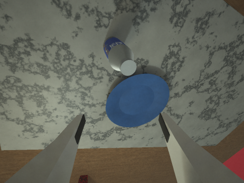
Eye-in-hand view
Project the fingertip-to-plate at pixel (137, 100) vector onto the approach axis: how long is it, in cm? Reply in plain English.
About 30.7 cm.
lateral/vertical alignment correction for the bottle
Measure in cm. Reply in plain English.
You'd go 0.2 cm to the left and 1.7 cm up.
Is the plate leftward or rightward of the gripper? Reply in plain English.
Should be right.
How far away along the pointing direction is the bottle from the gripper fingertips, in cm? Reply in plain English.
Close to 14.6 cm.
